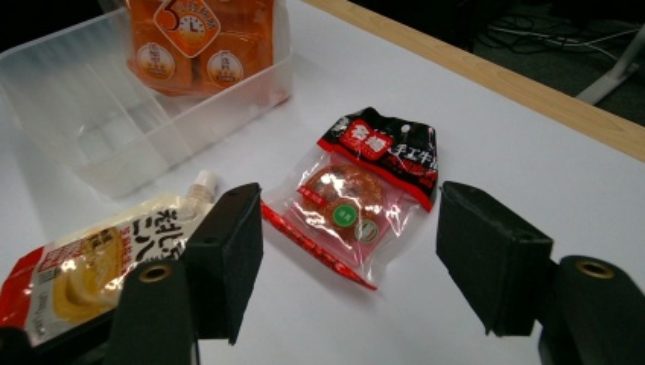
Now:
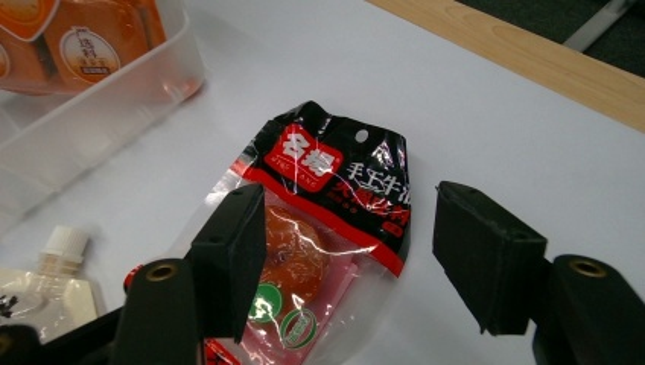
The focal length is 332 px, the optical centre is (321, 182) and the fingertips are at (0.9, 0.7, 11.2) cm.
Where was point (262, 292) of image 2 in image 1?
[343, 209]
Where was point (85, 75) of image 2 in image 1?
[219, 81]
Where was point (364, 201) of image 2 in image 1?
[407, 166]
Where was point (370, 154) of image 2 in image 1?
[411, 139]
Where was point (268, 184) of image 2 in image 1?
[343, 153]
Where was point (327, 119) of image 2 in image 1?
[382, 118]
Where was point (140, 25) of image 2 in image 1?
[261, 52]
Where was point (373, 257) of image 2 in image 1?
[413, 198]
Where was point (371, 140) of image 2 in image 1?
[412, 131]
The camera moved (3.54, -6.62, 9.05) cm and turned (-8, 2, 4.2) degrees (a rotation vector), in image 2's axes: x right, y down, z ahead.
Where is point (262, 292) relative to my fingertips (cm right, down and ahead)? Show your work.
Same point in image 1: (343, 209)
Lens distortion: small
Without the rotation = (343, 209) rotated by (8, -2, -4.2) degrees = (332, 161)
Shift in y = 161 − 292 = -131 px
Pixels from centre = 161 − 182 = -21 px
Depth = (focal length × move down − pixels from centre × move ahead) / shift = (332 × (-6.62) − (-21) × 9.05) / (-131) = (-2197.84 − (-190.05)) / (-131) = -2007.79 / (-131) = 15.3 cm
Right of the camera = (x − centre x) × depth / focal length = (262 − 321) × 15.3 / 332 = -2.7 cm
Down from the camera = (y − centre y) × depth / focal length = (292 − 182) × 15.3 / 332 = 5.1 cm
From the fingertips = (right, down, depth) − fingertips = (-2.7, 5.1, 15.3) − (0.9, 0.7, 11.2) = (-3.6, 4.4, 4.1) cm
Between the fingers? no
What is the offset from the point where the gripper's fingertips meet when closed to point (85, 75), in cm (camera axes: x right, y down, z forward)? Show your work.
Same point in image 1: (219, 81)
Lens distortion: small
Without the rotation = (219, 81) rotated by (8, -2, -4.2) degrees = (191, 35)
Shift in x = 191 − 85 = 106 px
Pixels from centre = 191 − 321 = -130 px
Depth = (focal length × move right − pixels from centre × move ahead) / shift = (332 × 3.54 − (-130) × 9.05) / 106 = (1175.28 − (-1176.5)) / 106 = 2351.78 / 106 = 22.2 cm
Right of the camera ≈ -15.9 cm
Down from the camera ≈ -7.3 cm
From the fingertips = (right, down, depth) − fingertips = (-15.9, -7.3, 22.2) − (0.9, 0.7, 11.2) = (-16.8, -8.0, 11.0) cm
Between the fingers? no
